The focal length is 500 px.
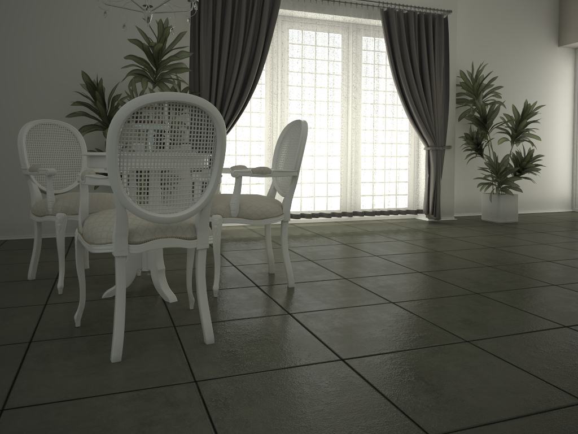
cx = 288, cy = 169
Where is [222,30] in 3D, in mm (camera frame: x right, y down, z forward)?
(-708, -1489, 5320)

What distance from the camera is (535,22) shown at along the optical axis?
24.2 ft

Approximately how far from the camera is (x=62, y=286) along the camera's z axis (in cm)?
291

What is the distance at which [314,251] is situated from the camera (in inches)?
169

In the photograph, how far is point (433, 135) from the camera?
6.08 meters

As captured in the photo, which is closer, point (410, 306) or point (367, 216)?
point (410, 306)

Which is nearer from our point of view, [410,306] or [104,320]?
[104,320]

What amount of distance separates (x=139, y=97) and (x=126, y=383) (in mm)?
1039

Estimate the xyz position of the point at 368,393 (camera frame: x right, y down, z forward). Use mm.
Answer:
(274, 769, 1719)

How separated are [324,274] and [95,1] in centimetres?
363

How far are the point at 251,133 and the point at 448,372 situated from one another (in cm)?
403

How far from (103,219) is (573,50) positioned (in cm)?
781

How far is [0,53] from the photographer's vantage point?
4.75 metres

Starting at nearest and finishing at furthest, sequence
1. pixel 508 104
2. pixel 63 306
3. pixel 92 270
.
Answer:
pixel 63 306, pixel 92 270, pixel 508 104

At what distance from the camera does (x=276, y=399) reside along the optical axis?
1671 mm

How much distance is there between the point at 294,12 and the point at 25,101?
3.01 m

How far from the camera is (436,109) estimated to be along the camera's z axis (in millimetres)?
6130

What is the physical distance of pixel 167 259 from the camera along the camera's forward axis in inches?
155

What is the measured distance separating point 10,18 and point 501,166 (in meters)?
5.71

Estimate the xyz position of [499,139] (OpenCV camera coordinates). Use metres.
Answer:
(3.04, -0.44, 7.20)

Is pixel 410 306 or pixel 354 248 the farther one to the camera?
pixel 354 248

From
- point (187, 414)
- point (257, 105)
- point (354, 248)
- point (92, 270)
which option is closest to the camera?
point (187, 414)

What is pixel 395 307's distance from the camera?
106 inches
